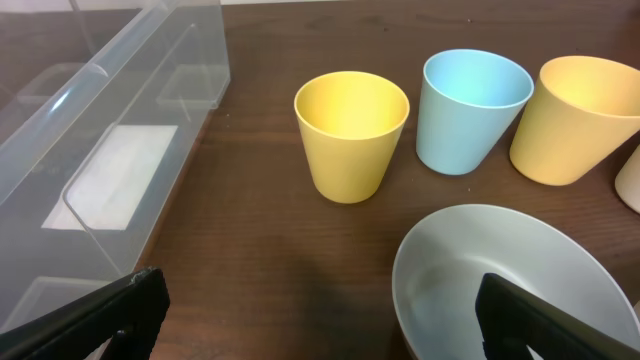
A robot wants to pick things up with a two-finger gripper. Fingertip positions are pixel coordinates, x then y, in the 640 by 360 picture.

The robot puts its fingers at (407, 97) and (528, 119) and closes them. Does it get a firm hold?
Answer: Yes

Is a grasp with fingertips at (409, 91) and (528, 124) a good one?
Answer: Yes

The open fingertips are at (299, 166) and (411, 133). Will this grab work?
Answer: Yes

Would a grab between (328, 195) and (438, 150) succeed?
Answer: No

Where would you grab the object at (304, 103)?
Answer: [[287, 129], [414, 137]]

